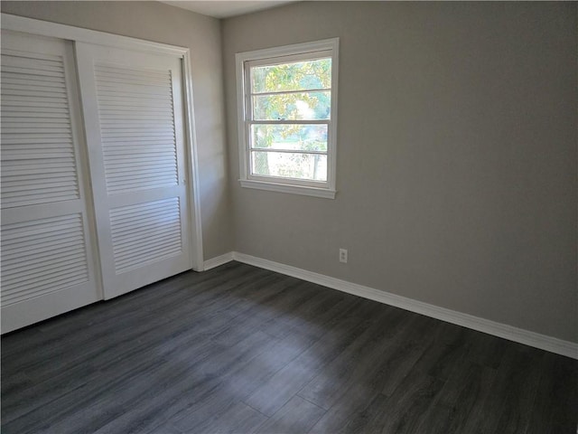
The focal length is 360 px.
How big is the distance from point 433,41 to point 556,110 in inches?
35.0

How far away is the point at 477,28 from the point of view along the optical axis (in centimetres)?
226

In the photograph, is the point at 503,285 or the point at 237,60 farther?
the point at 237,60

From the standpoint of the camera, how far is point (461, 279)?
103 inches

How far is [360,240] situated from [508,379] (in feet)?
4.59

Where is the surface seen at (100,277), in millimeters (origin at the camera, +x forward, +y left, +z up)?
(2943, 1552, -495)

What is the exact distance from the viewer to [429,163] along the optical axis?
8.49ft

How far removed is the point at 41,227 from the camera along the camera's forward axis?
257 cm

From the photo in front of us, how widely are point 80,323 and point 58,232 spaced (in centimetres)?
70

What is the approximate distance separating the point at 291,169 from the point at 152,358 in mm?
1986

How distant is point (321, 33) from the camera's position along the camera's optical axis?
290 cm

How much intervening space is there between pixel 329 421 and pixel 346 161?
76.0 inches

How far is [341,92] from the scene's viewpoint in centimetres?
290

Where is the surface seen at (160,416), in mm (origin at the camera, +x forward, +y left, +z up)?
(1837, 662, -1024)

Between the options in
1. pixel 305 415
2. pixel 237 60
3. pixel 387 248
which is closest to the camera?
pixel 305 415

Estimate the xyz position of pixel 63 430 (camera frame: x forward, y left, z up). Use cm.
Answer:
(175, 111, -105)

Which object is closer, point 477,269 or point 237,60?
point 477,269

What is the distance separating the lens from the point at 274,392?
199 cm

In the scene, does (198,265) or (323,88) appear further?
(198,265)

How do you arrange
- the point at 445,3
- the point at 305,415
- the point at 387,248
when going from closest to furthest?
the point at 305,415 < the point at 445,3 < the point at 387,248

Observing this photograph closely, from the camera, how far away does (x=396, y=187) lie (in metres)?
2.77

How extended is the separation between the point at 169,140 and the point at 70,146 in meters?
0.83

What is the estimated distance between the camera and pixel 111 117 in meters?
2.83
